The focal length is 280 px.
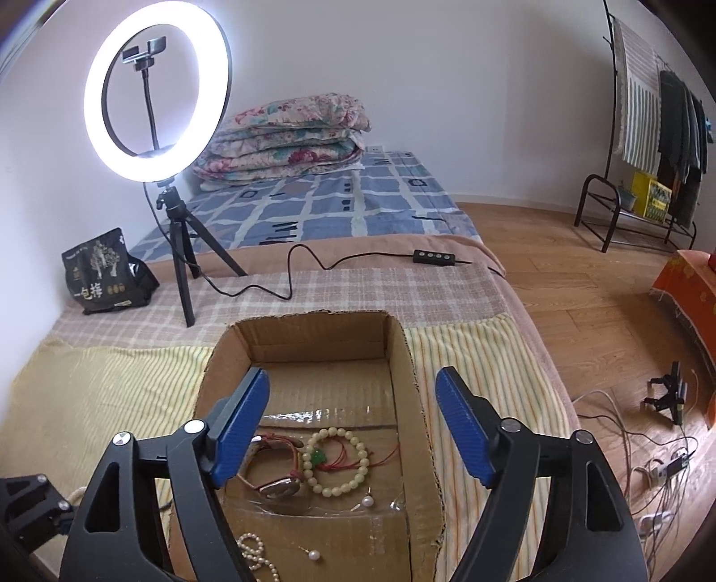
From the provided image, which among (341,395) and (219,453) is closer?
(219,453)

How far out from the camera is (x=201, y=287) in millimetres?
428

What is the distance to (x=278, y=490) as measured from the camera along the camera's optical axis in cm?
16.9

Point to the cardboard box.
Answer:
[313,336]

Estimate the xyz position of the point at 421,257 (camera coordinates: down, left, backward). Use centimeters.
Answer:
(-6.4, -11.1, -43.1)

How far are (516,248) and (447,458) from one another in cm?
116.0

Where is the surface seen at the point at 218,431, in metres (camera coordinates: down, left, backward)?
(0.041, 0.041, -0.071)

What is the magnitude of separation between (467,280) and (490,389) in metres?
0.186

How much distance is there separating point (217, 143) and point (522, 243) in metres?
1.395

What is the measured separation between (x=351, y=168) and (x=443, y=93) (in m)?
0.764

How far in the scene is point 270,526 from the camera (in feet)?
0.508

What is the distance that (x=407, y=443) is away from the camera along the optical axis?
0.194 metres

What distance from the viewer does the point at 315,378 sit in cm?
26.9

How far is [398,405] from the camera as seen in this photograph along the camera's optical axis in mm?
229

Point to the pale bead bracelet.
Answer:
(337, 462)

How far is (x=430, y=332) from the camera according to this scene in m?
0.309

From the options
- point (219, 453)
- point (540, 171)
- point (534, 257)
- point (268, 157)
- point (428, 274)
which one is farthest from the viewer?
point (540, 171)

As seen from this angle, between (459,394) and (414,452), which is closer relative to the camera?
(459,394)

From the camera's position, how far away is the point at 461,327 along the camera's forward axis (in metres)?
0.308
